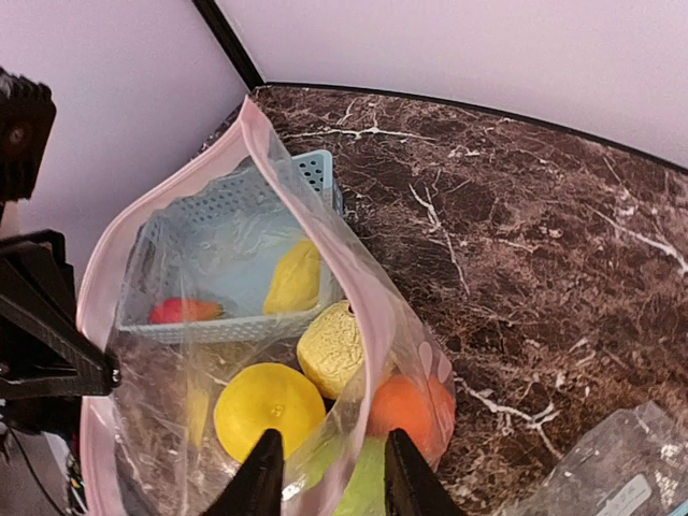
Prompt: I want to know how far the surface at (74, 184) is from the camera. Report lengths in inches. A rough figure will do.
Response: About 22 inches.

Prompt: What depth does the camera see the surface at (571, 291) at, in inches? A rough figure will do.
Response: About 13 inches.

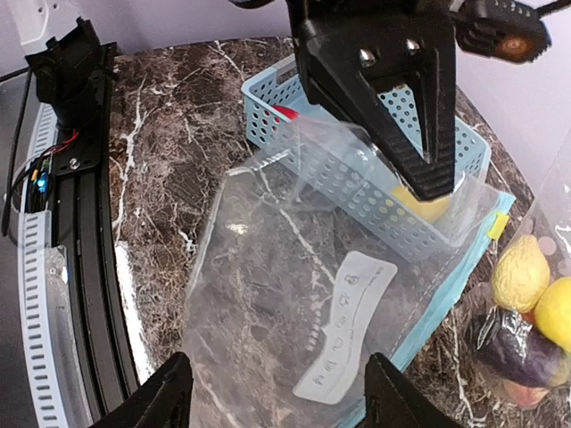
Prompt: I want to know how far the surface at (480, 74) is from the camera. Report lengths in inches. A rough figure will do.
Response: About 21 inches.

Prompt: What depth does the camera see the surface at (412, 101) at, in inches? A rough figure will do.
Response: About 16 inches.

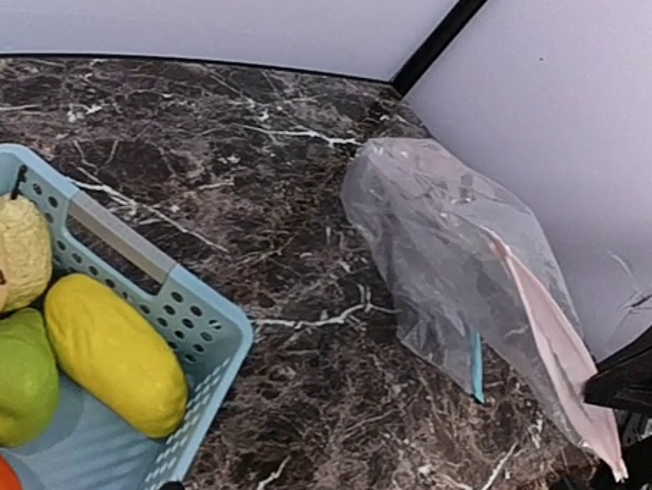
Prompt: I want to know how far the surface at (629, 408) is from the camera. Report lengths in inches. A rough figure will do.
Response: About 9 inches.

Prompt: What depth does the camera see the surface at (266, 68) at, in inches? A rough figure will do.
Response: About 28 inches.

